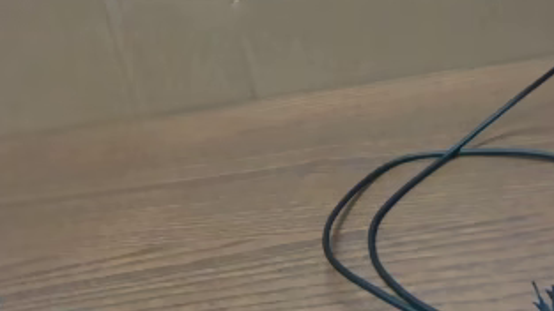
The picture puts point (108, 177) at a depth of 0.570 m.
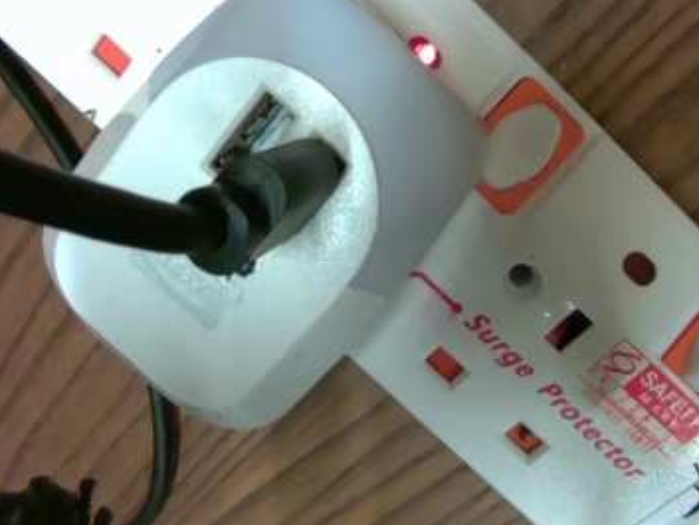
The picture puts point (212, 76) at a depth of 0.087 m.
